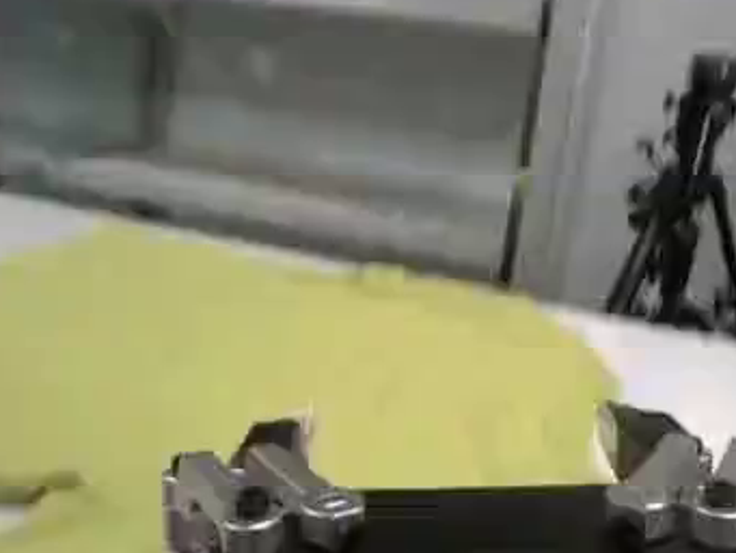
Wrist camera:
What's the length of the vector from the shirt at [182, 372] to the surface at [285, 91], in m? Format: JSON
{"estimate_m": 1.22}
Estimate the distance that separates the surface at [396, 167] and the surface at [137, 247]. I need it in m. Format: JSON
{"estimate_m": 0.89}
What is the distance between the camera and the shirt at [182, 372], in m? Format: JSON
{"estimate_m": 0.46}
